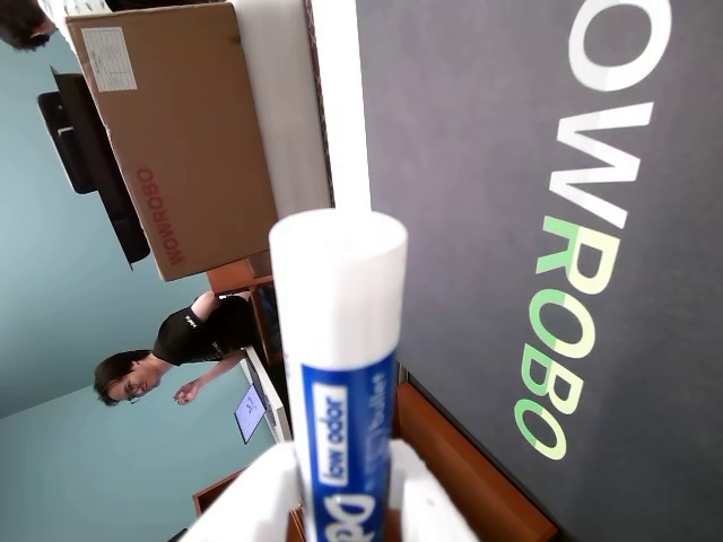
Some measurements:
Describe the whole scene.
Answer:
The view is turned sideways, with a blue and white marker held upright in the frame by a white gripper. A dark mat with WOWROBO lettering fills much of one side, and a large brown box sits near it. In the background, a person in a black shirt is by an open laptop in a room with blue-green walls.
How much distance separates the camera from the spot at pixel <38, 215> in cm?
Answer:
~185.8 cm
What's the camera's distance to the brown cardboard box at <171, 136> in cm?
Answer:
~51.1 cm
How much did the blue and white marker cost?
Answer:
The photo doesn't show what the marker cost, so I can't tell.
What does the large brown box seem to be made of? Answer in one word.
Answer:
Cardboard
